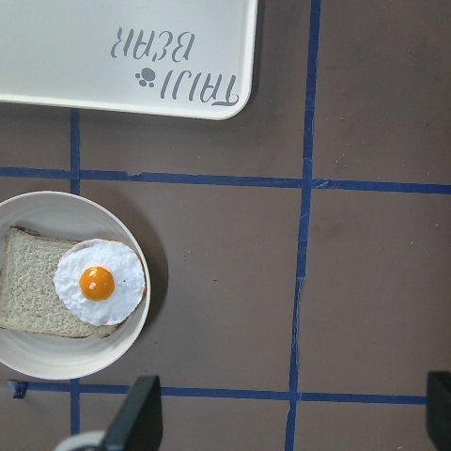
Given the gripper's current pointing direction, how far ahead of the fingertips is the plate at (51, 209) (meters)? about 0.30 m
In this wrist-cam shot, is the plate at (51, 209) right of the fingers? no
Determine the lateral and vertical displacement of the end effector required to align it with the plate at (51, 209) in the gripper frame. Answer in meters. left by 0.23 m / up by 0.04 m
